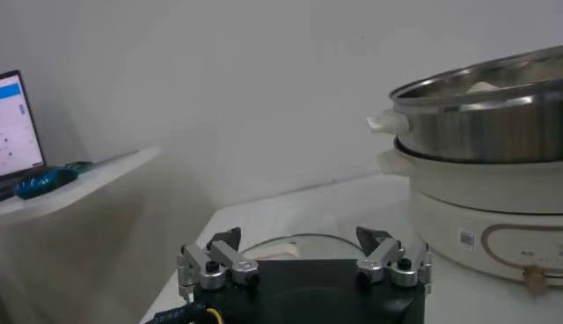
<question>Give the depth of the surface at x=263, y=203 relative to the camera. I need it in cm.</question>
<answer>73.5 cm</answer>
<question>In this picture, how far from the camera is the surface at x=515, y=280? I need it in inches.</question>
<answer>12.6 in</answer>
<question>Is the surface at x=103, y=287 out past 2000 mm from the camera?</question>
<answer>no</answer>
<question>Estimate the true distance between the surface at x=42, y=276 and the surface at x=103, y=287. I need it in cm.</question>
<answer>19.9 cm</answer>
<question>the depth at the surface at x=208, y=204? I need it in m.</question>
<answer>0.797 m</answer>
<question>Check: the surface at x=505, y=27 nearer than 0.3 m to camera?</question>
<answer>no</answer>
